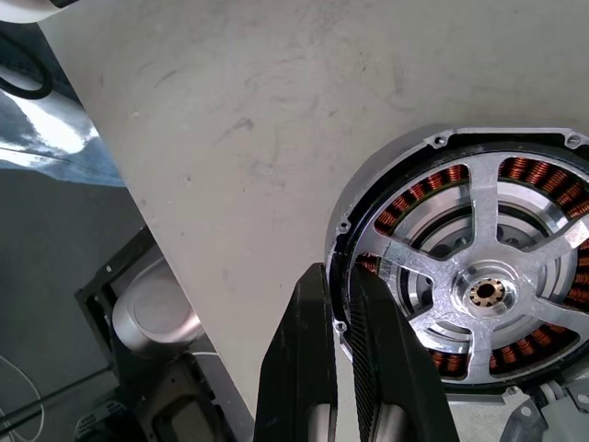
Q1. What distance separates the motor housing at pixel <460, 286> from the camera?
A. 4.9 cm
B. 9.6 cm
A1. B

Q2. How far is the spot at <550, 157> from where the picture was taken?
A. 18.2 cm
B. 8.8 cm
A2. B

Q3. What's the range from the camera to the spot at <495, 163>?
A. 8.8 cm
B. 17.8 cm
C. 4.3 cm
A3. A

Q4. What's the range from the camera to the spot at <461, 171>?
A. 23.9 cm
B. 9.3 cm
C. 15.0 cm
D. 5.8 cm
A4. B

